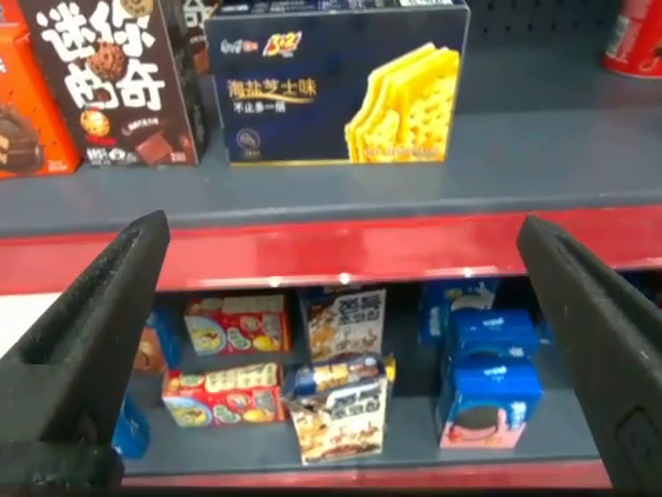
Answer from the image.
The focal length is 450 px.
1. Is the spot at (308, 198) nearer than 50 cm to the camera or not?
yes
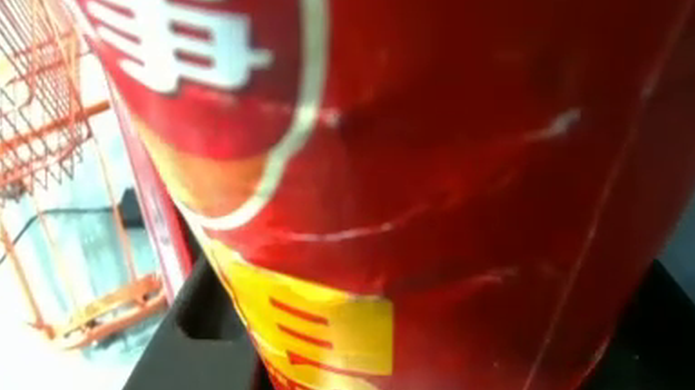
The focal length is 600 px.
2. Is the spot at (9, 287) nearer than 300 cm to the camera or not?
yes
